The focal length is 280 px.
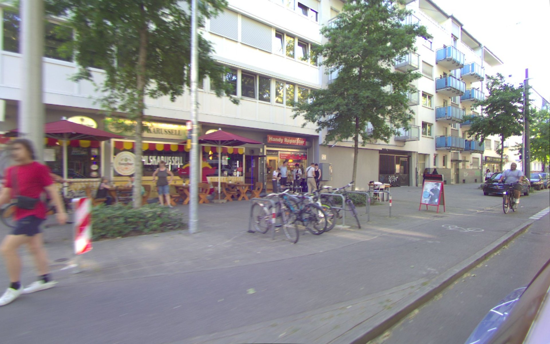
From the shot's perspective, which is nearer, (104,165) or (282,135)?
(104,165)

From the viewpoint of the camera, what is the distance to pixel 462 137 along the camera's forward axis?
92.5ft

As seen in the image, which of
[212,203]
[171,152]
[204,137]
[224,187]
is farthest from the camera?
[171,152]

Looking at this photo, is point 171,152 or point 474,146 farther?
point 474,146

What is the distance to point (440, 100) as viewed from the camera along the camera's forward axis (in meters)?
28.2

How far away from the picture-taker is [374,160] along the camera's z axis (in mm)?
21166

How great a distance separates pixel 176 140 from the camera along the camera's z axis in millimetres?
12954

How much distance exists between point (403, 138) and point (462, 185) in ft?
27.9

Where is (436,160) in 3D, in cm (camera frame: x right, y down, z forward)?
(1809, -81, 3123)

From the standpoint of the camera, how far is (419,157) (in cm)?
2523

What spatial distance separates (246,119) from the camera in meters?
14.1

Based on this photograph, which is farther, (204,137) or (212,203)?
(212,203)

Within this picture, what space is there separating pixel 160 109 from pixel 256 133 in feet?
18.5

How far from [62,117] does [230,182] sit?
280 inches

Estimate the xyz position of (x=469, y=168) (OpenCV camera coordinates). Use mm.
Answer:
(22925, 12, 32981)

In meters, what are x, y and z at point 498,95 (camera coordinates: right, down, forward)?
(18.25, -5.65, 22.90)

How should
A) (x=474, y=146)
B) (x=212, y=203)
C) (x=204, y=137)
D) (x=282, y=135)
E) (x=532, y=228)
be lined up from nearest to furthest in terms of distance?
(x=532, y=228) < (x=204, y=137) < (x=212, y=203) < (x=282, y=135) < (x=474, y=146)

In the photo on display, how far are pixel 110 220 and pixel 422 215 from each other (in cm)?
901

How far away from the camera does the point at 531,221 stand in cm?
837

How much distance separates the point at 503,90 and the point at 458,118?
16.5 feet

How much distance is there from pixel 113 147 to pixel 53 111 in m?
2.24

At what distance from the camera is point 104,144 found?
1122 centimetres

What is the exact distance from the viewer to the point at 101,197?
9.72 metres
